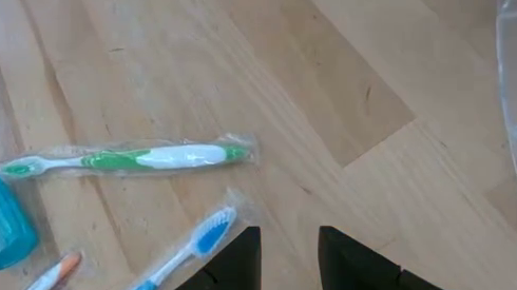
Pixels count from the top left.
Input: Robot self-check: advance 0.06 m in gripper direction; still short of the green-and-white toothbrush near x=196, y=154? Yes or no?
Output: Yes.
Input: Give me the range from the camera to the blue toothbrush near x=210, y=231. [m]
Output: The blue toothbrush near x=210, y=231 sits about 0.192 m away.
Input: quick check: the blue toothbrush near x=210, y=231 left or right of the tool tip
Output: The answer is left.
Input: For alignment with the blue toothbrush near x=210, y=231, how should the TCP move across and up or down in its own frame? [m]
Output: Move the gripper 0.036 m to the left and 0.038 m down.
